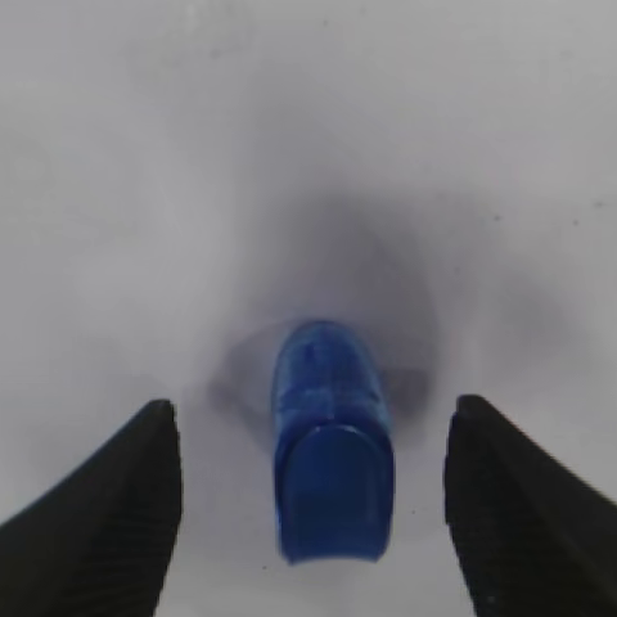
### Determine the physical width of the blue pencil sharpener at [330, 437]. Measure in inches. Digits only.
0.7

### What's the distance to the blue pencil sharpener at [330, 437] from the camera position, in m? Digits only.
0.096

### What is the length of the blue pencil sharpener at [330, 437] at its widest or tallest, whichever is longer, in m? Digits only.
0.042

